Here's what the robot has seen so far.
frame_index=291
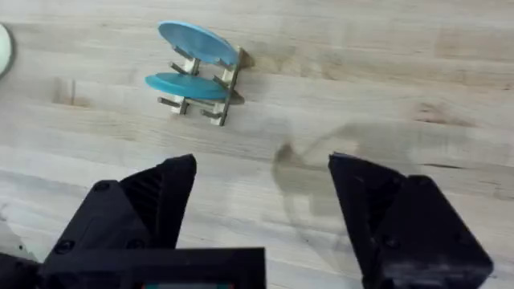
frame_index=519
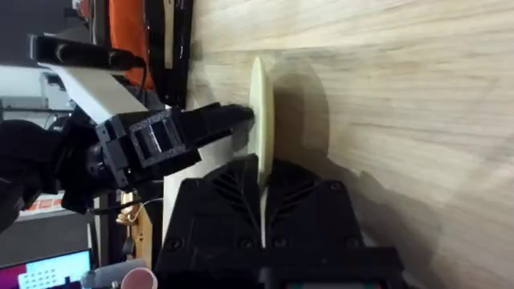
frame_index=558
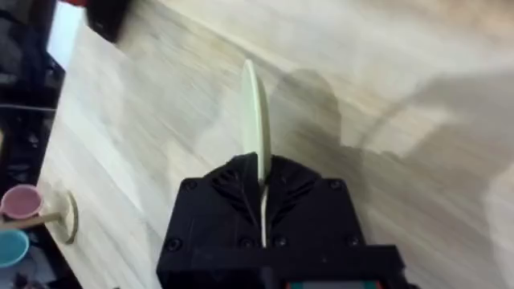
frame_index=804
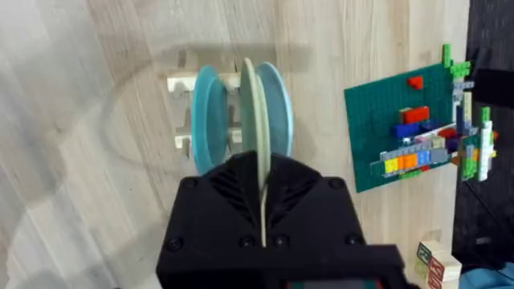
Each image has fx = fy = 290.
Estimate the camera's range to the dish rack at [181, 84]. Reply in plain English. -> 12.7 in or so.
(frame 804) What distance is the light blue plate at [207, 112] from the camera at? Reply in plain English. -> It's roughly 10.0 in from the lens.
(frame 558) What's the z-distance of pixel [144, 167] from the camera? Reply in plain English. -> I'd say 16.6 in.
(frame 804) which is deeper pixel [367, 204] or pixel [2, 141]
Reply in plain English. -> My answer is pixel [367, 204].
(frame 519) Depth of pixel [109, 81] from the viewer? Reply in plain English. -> I'd say 12.9 in.
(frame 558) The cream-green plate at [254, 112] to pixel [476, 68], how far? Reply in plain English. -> Roughly 6.4 in.
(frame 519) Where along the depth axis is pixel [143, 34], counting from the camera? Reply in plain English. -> I'd say 16.8 in.
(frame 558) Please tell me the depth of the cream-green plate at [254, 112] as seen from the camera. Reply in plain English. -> 7.1 in from the camera.
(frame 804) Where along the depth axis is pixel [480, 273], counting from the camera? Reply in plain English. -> It's about 64.1 in away.
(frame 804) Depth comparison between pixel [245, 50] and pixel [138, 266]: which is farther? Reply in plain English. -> Pixel [138, 266] is farther.
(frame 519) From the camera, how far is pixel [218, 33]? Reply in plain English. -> It's about 13.4 in away.
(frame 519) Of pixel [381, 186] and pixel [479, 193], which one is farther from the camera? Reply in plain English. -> Farther: pixel [381, 186]
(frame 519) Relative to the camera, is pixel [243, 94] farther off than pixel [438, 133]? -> yes
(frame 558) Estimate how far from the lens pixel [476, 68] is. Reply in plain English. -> Estimated at 8.2 in.
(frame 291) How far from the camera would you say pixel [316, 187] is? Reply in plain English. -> Around 17.2 in.
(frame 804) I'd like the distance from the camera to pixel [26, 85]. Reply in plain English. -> It's roughly 12.2 in from the lens.
